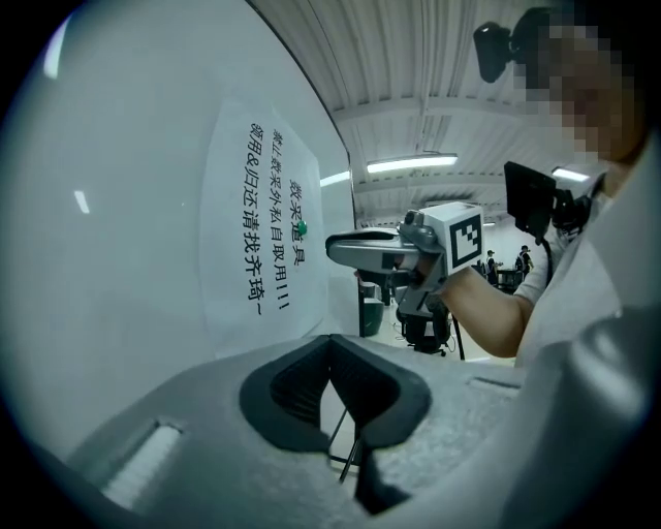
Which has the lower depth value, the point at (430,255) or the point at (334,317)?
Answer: Looks like the point at (430,255).
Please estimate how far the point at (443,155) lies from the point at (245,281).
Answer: The distance is about 2.334 metres.
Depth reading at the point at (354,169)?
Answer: Around 2.446 metres.
